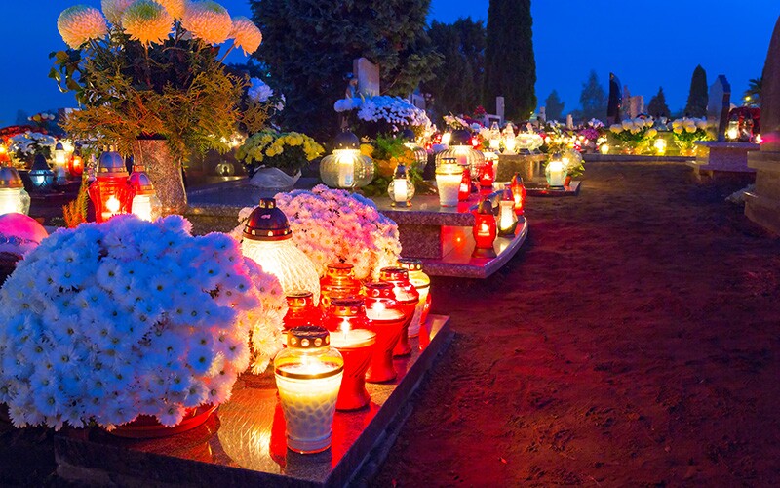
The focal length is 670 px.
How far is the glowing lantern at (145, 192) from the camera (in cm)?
353.1
